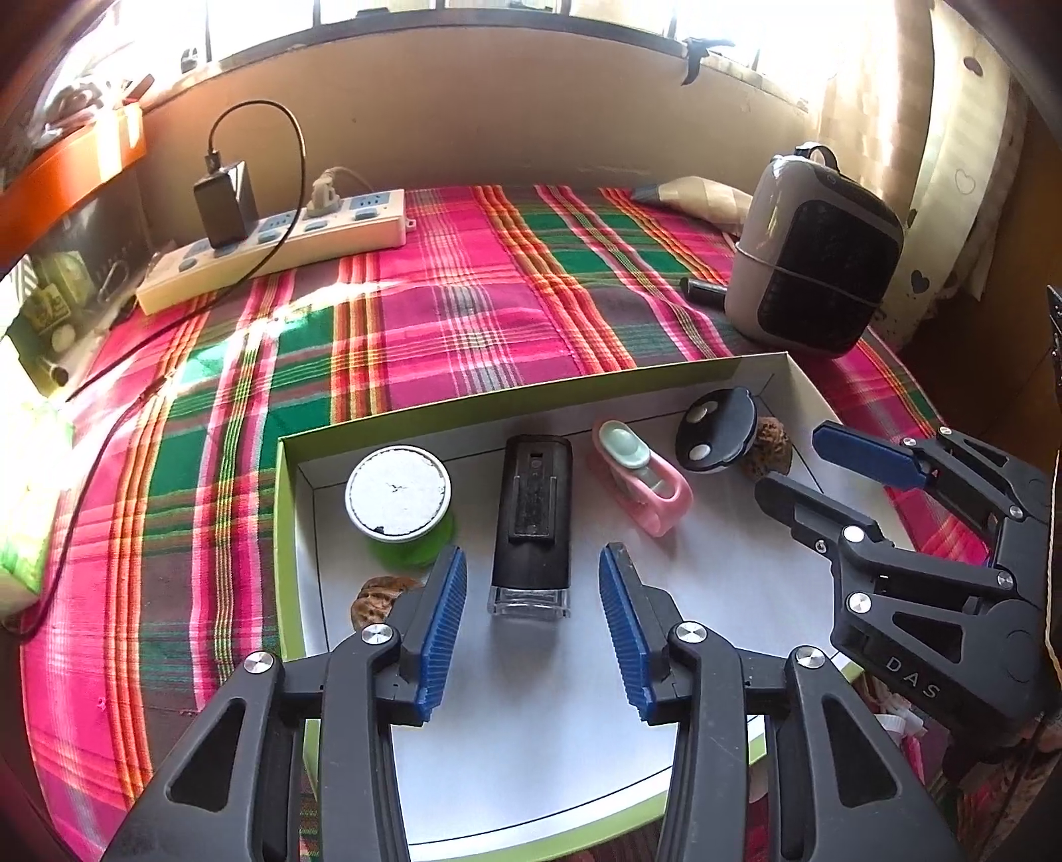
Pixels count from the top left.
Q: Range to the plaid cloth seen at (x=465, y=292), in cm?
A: approx. 23.7 centimeters
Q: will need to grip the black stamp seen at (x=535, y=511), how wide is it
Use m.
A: approx. 0.025 meters
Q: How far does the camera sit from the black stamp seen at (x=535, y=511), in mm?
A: approx. 135 millimeters
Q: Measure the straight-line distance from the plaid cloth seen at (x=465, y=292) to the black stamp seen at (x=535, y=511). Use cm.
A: approx. 16.1 centimeters
